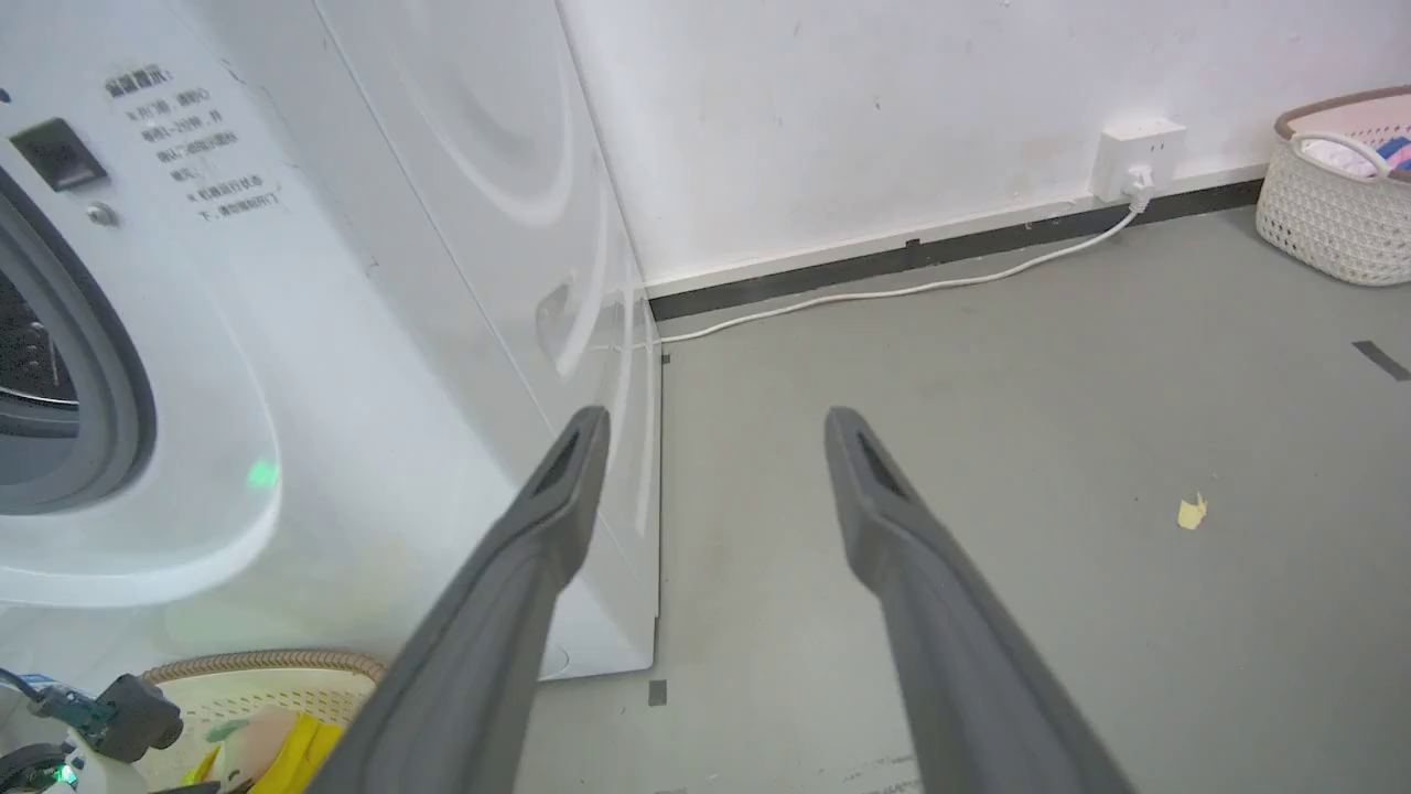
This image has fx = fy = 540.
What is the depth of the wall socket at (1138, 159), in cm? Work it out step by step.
Real span ≈ 10.6 cm
Opposite edges: (1097, 159), (1178, 159)
Span in pixels = 1178 - 1097 = 81 px
Depth = focal length × real span / span in pixels = 540 × 10.6 / 81 = 70.7 cm
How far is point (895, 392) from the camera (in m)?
0.66
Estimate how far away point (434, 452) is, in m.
0.26
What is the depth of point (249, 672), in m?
0.40
